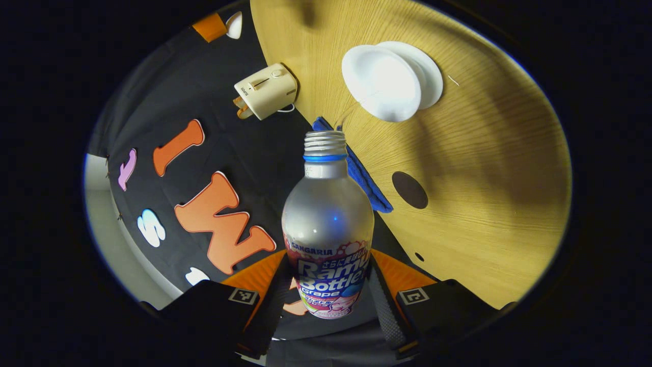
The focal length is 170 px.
**Camera distance of the bottle seen at (328, 229)? (in m) Number only.**
0.087

**Camera distance of point (266, 298)? (in m) Number only.**
0.068

**Camera distance of point (299, 191)? (in m) Number only.**
0.098

**Camera distance of point (216, 188)? (in m) Number only.**
0.492

**Camera distance of point (206, 204)? (in m) Number only.**
0.474

